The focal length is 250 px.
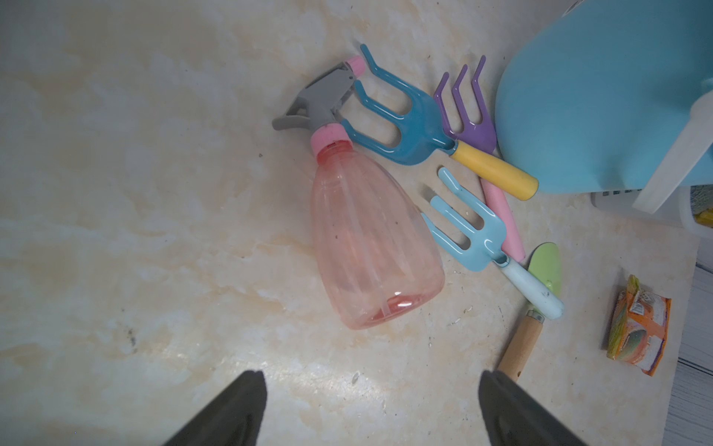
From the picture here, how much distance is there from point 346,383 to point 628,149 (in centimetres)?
29.0

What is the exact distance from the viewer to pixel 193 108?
0.575 ft

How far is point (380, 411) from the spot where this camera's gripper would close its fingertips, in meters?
0.184

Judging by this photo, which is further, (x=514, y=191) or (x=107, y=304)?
(x=514, y=191)

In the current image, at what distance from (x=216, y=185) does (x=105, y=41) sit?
0.326 feet

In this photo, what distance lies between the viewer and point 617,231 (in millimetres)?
415

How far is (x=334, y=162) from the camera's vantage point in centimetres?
17.2

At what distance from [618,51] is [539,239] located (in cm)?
21.2

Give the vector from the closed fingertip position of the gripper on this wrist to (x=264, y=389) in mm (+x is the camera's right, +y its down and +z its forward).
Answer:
(-38, 5, 0)

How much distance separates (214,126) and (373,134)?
130 mm

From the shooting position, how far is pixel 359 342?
231 millimetres

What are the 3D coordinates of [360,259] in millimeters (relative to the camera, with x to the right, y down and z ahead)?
(-2, 14, 150)

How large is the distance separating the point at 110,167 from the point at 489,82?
1.174ft

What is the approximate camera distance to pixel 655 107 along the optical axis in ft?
0.541

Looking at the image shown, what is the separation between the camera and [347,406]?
0.745 ft

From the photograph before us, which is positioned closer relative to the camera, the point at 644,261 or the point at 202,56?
the point at 202,56

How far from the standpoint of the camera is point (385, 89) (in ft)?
0.776

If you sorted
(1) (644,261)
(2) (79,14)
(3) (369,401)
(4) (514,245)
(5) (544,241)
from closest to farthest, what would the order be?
(2) (79,14)
(3) (369,401)
(4) (514,245)
(5) (544,241)
(1) (644,261)

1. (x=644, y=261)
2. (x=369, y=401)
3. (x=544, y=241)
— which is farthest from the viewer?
(x=644, y=261)

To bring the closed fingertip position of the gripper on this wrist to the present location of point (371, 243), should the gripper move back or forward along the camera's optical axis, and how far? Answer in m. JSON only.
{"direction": "forward", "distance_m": 0.056}

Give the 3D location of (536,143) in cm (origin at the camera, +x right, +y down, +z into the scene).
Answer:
(16.8, -8.4, 24.3)

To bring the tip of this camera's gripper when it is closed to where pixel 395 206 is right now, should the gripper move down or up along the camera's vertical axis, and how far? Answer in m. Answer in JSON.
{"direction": "up", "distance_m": 0.068}

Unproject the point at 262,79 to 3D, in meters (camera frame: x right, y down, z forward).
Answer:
(-0.079, -0.113, 0.193)

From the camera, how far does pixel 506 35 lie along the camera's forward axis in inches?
11.80

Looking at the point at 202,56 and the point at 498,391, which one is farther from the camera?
the point at 202,56

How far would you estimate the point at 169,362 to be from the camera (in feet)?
0.567
